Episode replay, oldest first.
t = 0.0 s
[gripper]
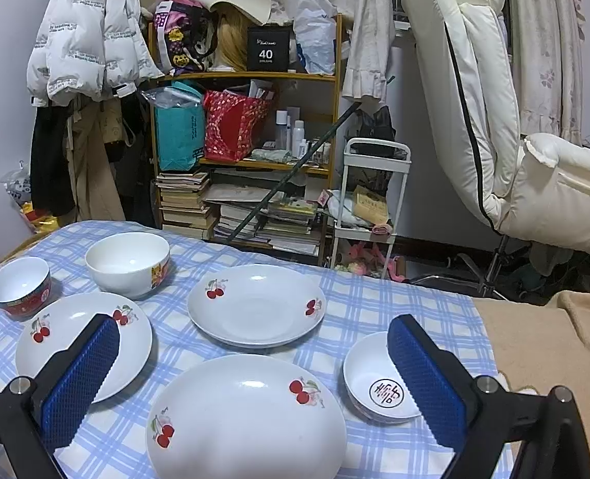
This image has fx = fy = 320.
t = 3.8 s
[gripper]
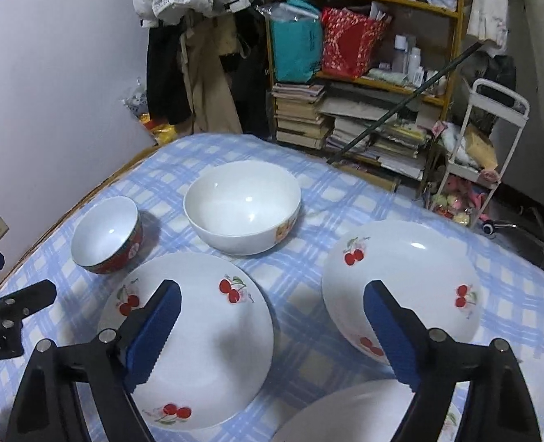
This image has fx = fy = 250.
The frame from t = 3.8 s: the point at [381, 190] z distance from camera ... 37.4 cm
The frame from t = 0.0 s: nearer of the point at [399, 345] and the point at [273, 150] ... the point at [399, 345]
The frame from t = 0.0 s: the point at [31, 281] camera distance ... 37.2 cm
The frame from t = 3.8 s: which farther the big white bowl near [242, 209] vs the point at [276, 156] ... the point at [276, 156]
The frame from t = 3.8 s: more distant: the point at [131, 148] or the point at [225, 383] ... the point at [131, 148]
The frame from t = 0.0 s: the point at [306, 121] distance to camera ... 120.5 cm
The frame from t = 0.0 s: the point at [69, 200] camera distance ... 102.5 cm
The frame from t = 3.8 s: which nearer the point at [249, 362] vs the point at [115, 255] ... the point at [249, 362]
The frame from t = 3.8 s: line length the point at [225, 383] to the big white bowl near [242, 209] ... 21.8 cm
